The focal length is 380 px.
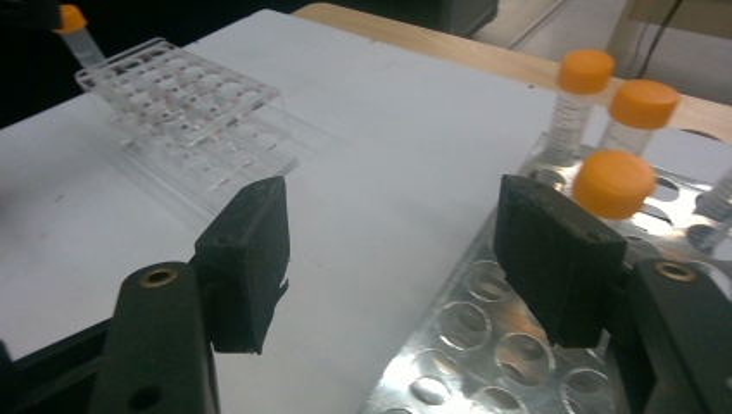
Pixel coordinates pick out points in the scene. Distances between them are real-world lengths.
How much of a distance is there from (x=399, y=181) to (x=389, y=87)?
0.142 meters

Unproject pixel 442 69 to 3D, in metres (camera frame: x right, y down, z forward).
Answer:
(0.084, -0.150, 0.410)

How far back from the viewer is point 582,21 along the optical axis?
6.689ft

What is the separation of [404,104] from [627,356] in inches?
12.96

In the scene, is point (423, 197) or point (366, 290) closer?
point (366, 290)

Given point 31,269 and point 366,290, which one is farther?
point 31,269

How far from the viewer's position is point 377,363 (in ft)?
0.680

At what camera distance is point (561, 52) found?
1822 mm

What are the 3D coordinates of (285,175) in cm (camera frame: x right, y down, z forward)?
(-6.7, -2.6, 31.4)

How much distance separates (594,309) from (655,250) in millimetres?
114

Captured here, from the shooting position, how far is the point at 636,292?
0.067 meters

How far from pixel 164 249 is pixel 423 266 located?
7.23 inches

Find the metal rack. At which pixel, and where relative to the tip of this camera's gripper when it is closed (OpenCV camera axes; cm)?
[484,344], offset (3.5, 4.4, 2.5)

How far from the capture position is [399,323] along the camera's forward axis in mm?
222

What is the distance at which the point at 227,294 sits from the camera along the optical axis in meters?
0.073

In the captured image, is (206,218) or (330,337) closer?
(330,337)

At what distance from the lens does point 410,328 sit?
0.721ft

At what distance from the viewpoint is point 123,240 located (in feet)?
0.902
